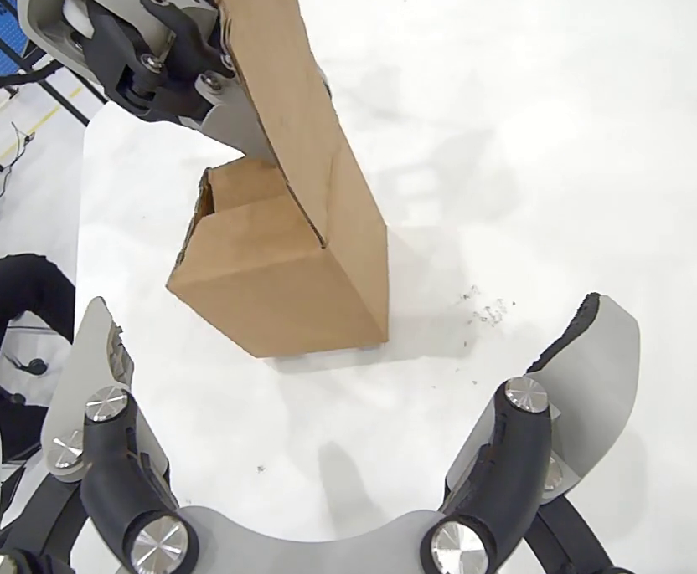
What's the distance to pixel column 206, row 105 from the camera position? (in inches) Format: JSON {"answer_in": 6}
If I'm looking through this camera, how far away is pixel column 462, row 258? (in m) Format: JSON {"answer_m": 0.22}
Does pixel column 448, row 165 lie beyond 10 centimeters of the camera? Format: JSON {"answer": true}
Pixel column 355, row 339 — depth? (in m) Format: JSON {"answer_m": 0.20}
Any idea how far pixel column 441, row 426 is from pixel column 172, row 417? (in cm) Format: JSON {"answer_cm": 16}
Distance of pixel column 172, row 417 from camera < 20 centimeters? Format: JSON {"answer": false}
